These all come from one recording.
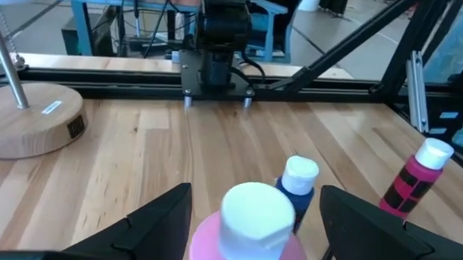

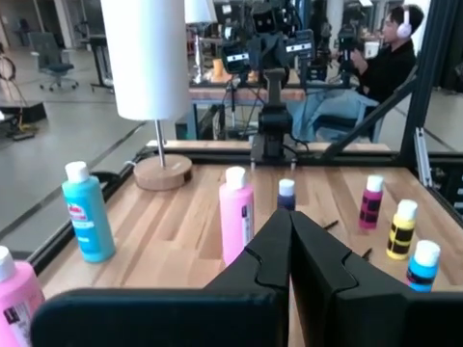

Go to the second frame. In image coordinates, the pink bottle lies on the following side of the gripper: left.
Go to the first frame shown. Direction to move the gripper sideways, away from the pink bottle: left.
